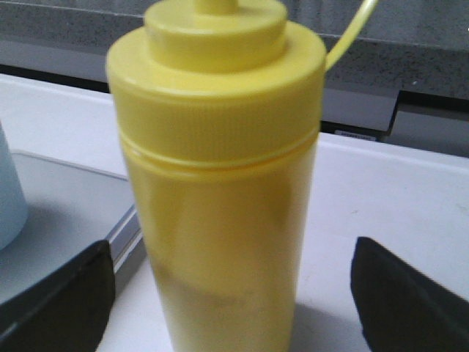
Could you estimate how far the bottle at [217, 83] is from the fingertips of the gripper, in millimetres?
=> 61
